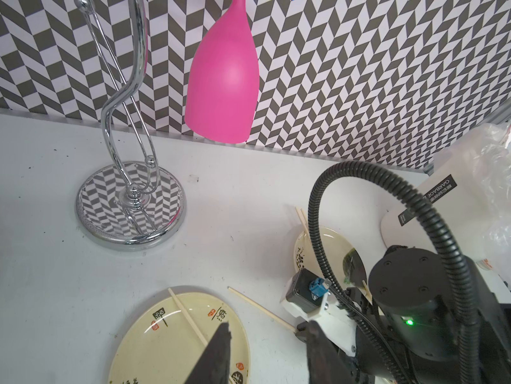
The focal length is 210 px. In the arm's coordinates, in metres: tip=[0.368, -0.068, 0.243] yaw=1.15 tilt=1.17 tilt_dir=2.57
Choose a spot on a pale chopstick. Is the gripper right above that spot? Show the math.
Pale chopstick: at (287, 325)
Where the gripper would land: (197, 367)
Error right in the picture ≈ 0.126 m
Error up in the picture ≈ 0.052 m
Picture right, in the arm's axes = (cos(yaw), sin(yaw)) = (cos(1.15), sin(1.15)) = (0.408, 0.913)
Picture up, in the arm's axes = (-sin(yaw), cos(yaw)) = (-0.913, 0.408)
Move = error right · picture right + error up · picture up = 0.126 · (0.408, 0.913) + 0.052 · (-0.913, 0.408) = (0.004, 0.136) m
New position = tip + move = (0.368, -0.068) + (0.004, 0.136) = (0.372, 0.068) m
Length of the move = √(0.004² + 0.136²) = 0.136 m
Lined up (within 0.02 m)? 0.136 ≥ 0.02, so no
